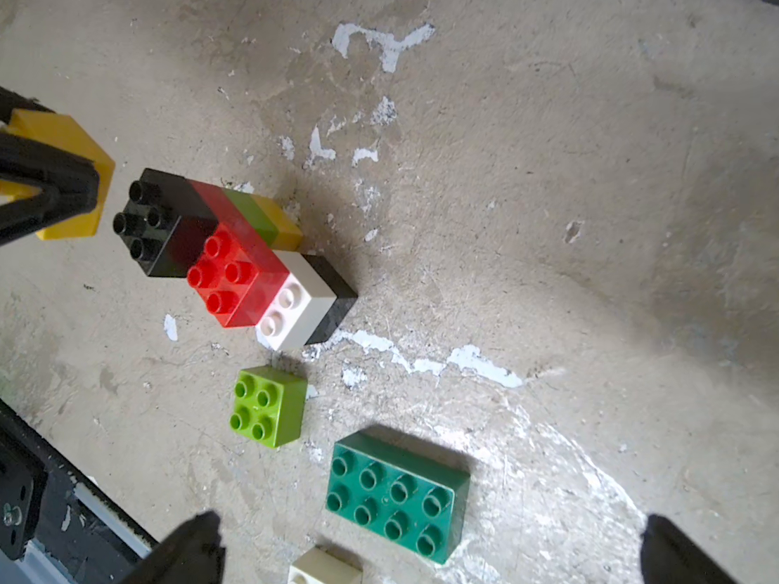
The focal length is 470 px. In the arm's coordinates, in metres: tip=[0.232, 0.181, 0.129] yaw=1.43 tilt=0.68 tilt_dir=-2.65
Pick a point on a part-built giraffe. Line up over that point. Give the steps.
Part-built giraffe: at (230, 250)
Going straight down, the gripper lands at: (545, 420)
Gap right in the image ≈ -0.123 m
Gap up in the image ≈ 0.067 m
Image right, in the arm's axes = (cos(yaw), sin(yaw)) = (cos(1.43), sin(1.43)) = (0.140, 0.990)
Image up, in the arm's axes = (-sin(yaw), cos(yaw)) = (-0.990, 0.140)
Move = gap right · image right + gap up · image up = -0.123 · (0.140, 0.990) + 0.067 · (-0.990, 0.140) = (-0.084, -0.112) m
Target = tip + move = (0.232, 0.181) + (-0.084, -0.112) = (0.148, 0.069) m
Length of the move = √((-0.084)² + (-0.112)²) = 0.140 m
Already lined up (within 0.02 m)? 0.140 ≥ 0.02, so no
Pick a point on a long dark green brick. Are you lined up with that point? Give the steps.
Long dark green brick: at (395, 497)
Going straight down, the gripper lands at: (545, 420)
Gap right in the image ≈ -0.061 m
Gap up in the image ≈ -0.033 m
Image right, in the arm's axes = (cos(yaw), sin(yaw)) = (cos(1.43), sin(1.43)) = (0.140, 0.990)
Image up, in the arm's axes = (-sin(yaw), cos(yaw)) = (-0.990, 0.140)
Move = gap right · image right + gap up · image up = -0.061 · (0.140, 0.990) + (-0.033) · (-0.990, 0.140) = (0.024, -0.065) m
Target = tip + move = (0.232, 0.181) + (0.024, -0.065) = (0.256, 0.116) m
Length of the move = √(0.024² + (-0.065)²) = 0.069 m
Lined up (within 0.02 m)? 0.069 ≥ 0.02, so no
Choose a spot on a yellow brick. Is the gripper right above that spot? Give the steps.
Yellow brick: at (79, 225)
Going straight down, the gripper lands at: (545, 420)
Gap right in the image ≈ -0.150 m
Gap up in the image ≈ 0.073 m
Image right, in the arm's axes = (cos(yaw), sin(yaw)) = (cos(1.43), sin(1.43)) = (0.140, 0.990)
Image up, in the arm's axes = (-sin(yaw), cos(yaw)) = (-0.990, 0.140)
Move = gap right · image right + gap up · image up = -0.150 · (0.140, 0.990) + 0.073 · (-0.990, 0.140) = (-0.093, -0.138) m
Target = tip + move = (0.232, 0.181) + (-0.093, -0.138) = (0.139, 0.043) m
Length of the move = √((-0.093)² + (-0.138)²) = 0.166 m
Lined up (within 0.02 m)? 0.166 ≥ 0.02, so no
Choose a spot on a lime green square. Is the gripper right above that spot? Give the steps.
Lime green square: at (268, 407)
Going straight down, the gripper lands at: (545, 420)
Gap right in the image ≈ -0.135 m
Gap up in the image ≈ -0.003 m
Image right, in the arm's axes = (cos(yaw), sin(yaw)) = (cos(1.43), sin(1.43)) = (0.140, 0.990)
Image up, in the arm's axes = (-sin(yaw), cos(yaw)) = (-0.990, 0.140)
Move = gap right · image right + gap up · image up = -0.135 · (0.140, 0.990) + (-0.003) · (-0.990, 0.140) = (-0.016, -0.134) m
Target = tip + move = (0.232, 0.181) + (-0.016, -0.134) = (0.216, 0.047) m
Length of the move = √((-0.016)² + (-0.134)²) = 0.135 m
Lined up (within 0.02 m)? 0.135 ≥ 0.02, so no
